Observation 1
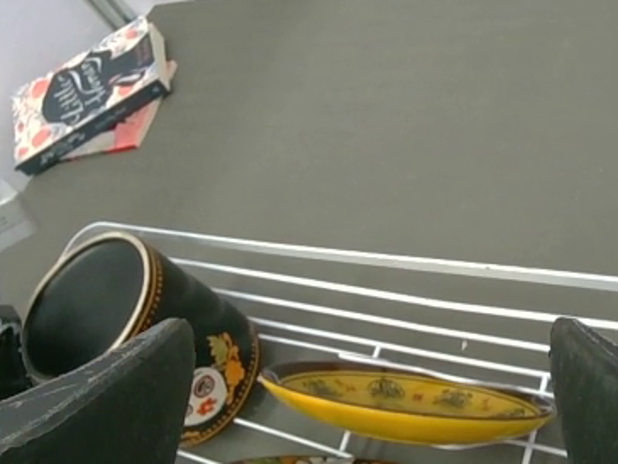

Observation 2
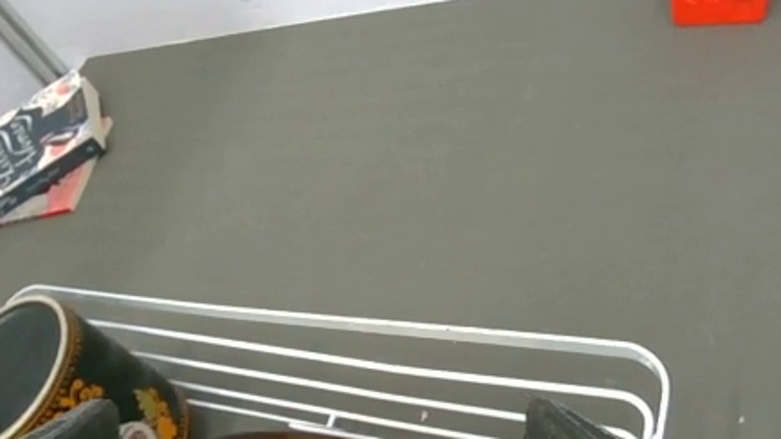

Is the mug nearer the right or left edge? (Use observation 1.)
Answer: left
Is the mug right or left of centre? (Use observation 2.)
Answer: left
